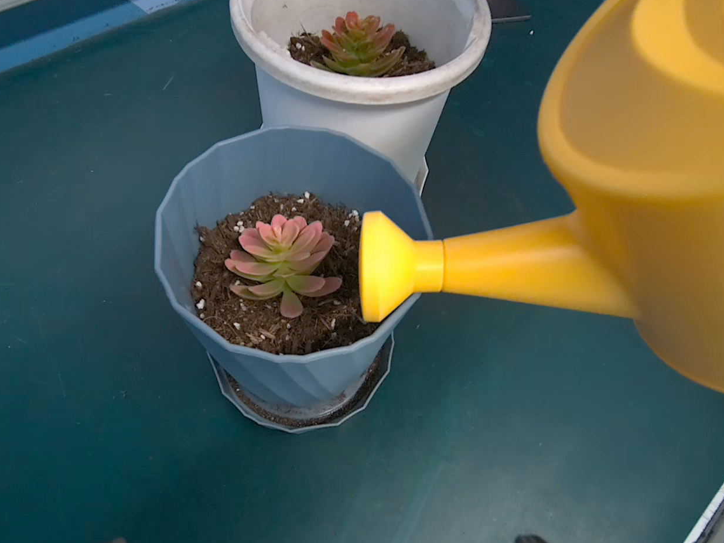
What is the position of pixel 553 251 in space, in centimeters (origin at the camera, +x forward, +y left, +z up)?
(14.2, -6.4, 0.5)

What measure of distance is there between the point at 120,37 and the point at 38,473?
43.9 cm

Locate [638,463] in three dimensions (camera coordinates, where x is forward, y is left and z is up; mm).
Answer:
(289, -195, -129)

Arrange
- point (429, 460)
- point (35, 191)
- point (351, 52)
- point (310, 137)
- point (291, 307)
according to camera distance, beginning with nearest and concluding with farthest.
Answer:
point (291, 307)
point (310, 137)
point (429, 460)
point (351, 52)
point (35, 191)

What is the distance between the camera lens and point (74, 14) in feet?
1.415

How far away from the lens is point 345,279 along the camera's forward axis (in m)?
0.226

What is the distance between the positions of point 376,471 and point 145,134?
36.2 centimetres

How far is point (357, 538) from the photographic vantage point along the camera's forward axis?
9.30 inches

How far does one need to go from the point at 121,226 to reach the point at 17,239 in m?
0.084

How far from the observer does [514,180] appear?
41.7 cm

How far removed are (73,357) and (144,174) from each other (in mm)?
171

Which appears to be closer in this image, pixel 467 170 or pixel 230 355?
pixel 230 355

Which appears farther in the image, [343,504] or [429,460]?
[429,460]

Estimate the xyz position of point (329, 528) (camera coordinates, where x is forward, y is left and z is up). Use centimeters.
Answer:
(23.7, 2.1, -15.4)

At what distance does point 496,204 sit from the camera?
1.301ft

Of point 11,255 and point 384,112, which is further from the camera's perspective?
point 11,255

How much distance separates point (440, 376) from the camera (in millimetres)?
300

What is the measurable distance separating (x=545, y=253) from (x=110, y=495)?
27.6cm

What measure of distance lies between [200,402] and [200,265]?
0.333ft

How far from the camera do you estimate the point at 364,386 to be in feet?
0.914

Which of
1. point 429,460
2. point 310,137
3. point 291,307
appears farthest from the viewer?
point 429,460

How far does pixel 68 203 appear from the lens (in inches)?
13.07

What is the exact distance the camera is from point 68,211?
0.327m
